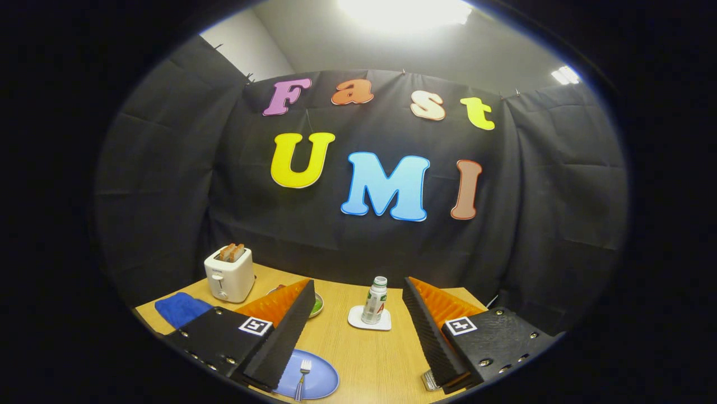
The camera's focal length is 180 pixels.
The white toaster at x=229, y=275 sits 42 centimetres from the camera.
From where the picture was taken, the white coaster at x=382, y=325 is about 47 centimetres away.
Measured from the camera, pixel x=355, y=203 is 75 centimetres away.
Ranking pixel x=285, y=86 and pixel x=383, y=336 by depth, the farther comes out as pixel x=285, y=86.
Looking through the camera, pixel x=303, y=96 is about 76 centimetres away.
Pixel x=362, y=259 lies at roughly 77 centimetres from the camera.
